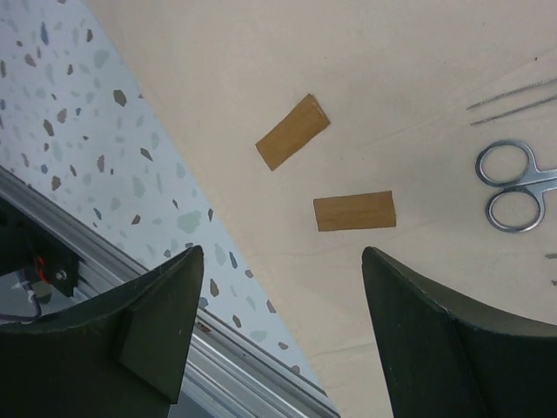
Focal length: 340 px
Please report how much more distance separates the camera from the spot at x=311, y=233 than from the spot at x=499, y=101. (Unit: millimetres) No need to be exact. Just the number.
78

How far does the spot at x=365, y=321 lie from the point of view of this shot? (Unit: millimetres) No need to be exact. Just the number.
258

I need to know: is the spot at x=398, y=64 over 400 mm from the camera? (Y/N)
N.

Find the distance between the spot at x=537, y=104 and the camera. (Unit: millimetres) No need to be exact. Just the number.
175

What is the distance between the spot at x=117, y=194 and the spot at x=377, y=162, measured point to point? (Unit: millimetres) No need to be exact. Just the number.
280

